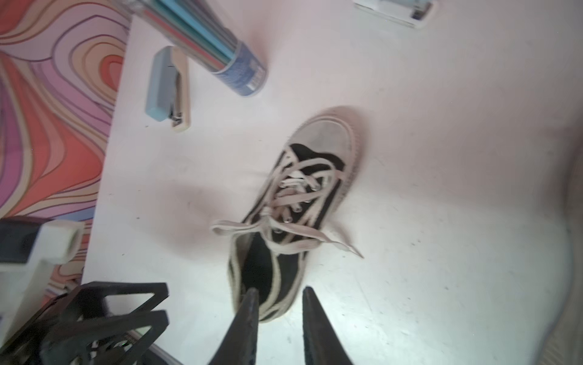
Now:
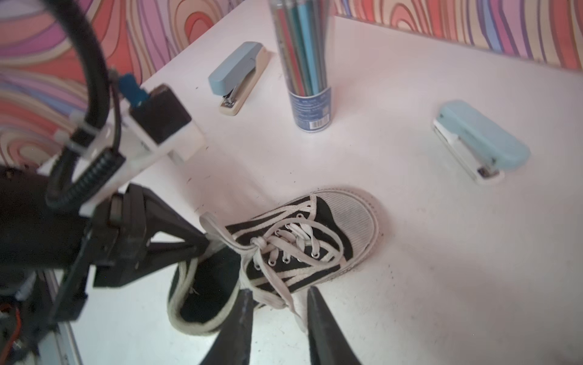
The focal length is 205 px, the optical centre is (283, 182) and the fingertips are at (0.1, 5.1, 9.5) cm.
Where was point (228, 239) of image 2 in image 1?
[242, 227]
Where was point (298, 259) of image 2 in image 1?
[306, 201]
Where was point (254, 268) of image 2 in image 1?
[276, 233]
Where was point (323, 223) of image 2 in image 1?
[306, 159]
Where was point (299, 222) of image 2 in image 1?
[288, 174]
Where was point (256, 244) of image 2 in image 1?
[264, 214]
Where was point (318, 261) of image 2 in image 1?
[322, 190]
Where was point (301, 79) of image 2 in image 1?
[210, 55]
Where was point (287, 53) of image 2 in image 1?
[182, 43]
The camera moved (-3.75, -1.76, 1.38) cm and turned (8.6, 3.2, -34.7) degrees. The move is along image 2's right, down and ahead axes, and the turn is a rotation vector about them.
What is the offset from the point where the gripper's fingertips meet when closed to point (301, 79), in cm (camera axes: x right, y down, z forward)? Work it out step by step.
Same point in image 1: (210, 55)
Lens distortion: small, but non-square pixels can throw off triangulation
Depth by eye ≈ 25.8 cm
Right of the camera ≈ 2.3 cm
Down from the camera ≈ -12.0 cm
From the fingertips = (right, down, depth) - fingertips = (2.3, -12.0, 25.8) - (0.1, 5.1, 9.5) = (2.2, -17.1, 16.3) cm
Would closing now pinch that exact spot? no
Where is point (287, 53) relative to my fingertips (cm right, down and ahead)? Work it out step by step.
Same point in image 1: (182, 43)
Lens distortion: small, but non-square pixels can throw off triangulation
Depth by eye ≈ 23.7 cm
Right of the camera ≈ 0.5 cm
Down from the camera ≈ -13.9 cm
From the fingertips = (right, down, depth) - fingertips = (0.5, -13.9, 23.7) - (0.1, 5.1, 9.5) = (0.4, -19.0, 14.2) cm
Would closing now pinch that exact spot? no
